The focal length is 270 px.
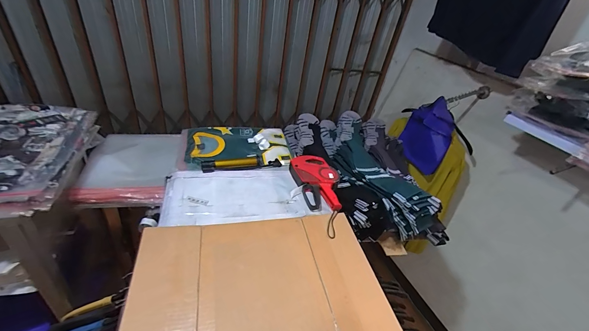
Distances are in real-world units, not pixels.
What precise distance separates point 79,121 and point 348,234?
86.3cm

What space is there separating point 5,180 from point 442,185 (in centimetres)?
154.9

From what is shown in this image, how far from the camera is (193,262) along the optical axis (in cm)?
60.2

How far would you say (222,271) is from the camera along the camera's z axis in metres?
0.597

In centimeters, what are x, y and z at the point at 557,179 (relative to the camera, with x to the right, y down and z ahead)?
(113.7, 5.9, 118.8)

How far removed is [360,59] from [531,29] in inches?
45.73

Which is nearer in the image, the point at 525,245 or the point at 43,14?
the point at 525,245

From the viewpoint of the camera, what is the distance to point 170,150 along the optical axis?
115.0cm

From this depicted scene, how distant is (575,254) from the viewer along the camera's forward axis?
1145 millimetres

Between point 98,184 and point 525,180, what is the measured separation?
1765 mm

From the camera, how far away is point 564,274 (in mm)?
1169

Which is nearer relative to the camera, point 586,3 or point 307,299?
point 307,299

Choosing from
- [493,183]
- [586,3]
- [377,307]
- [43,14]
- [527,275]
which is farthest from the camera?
[43,14]

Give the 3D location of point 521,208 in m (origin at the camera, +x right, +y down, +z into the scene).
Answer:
(1.062, 0.202, 1.286)

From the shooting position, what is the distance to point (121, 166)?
38.75 inches

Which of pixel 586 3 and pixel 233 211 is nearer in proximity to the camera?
pixel 233 211

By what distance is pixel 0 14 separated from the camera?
4.899ft

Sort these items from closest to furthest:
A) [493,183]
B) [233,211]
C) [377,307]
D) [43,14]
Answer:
[377,307]
[233,211]
[493,183]
[43,14]

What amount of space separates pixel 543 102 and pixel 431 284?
3.516 feet

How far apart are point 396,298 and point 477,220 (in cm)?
81.1

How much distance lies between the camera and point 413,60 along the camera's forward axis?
1853 millimetres

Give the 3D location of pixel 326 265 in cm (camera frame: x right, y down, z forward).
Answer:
(7.3, 23.1, 63.2)

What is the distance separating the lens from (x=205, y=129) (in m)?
1.095
